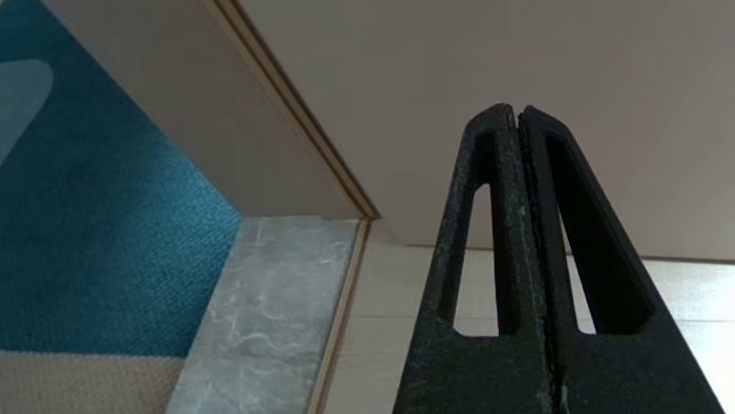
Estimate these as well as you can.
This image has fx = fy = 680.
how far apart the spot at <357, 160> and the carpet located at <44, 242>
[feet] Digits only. 2.6
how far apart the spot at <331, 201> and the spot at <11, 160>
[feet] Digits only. 2.9
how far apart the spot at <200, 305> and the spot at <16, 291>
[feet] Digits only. 1.4
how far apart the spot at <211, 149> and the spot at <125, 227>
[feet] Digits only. 1.2
